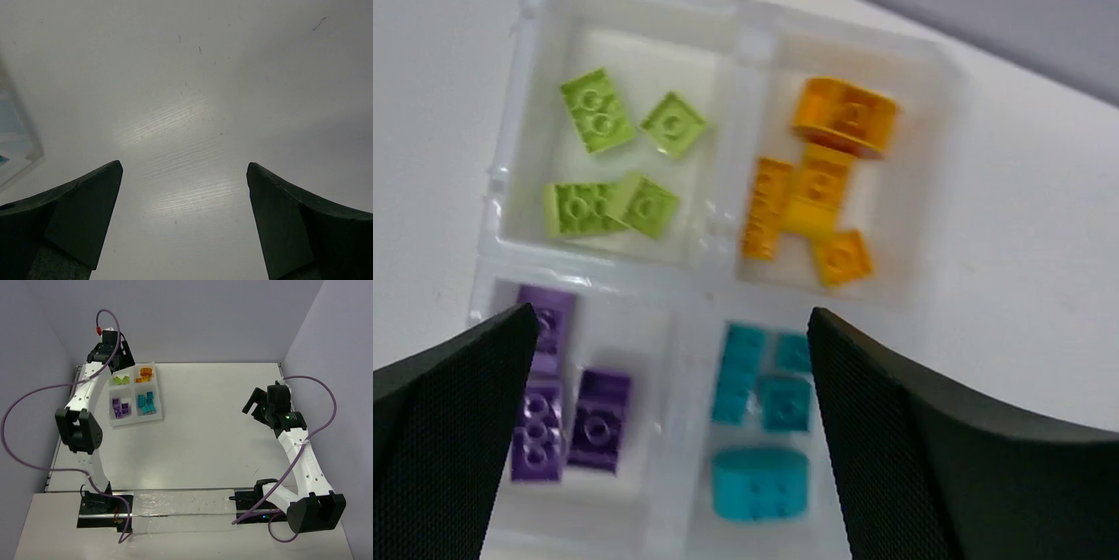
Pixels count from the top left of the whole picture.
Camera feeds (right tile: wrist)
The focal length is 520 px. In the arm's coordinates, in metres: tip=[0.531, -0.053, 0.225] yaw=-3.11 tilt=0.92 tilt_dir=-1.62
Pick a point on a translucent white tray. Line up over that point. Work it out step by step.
Translucent white tray: pixel (713, 295)
Where the gripper would land: (655, 293)
Error right in the image ~ 0.032 m
Error up in the image ~ -0.001 m
Image right, in the arm's axes = (cos(yaw), sin(yaw)) = (cos(-3.11), sin(-3.11)) = (-1.000, -0.032)
Image up, in the arm's axes = (-sin(yaw), cos(yaw)) = (0.032, -1.000)
Move = error right * image right + error up * image up = 0.032 * (-1.000, -0.032) + (-0.001) * (0.032, -1.000) = (-0.032, 0.000) m
Target = tip + move = (0.531, -0.053) + (-0.032, 0.000) = (0.499, -0.053) m
Length of the move = sqrt((-0.032)**2 + 0.000**2) = 0.032 m
Lined up already (within 0.02 m)? 0.032 >= 0.02, so no
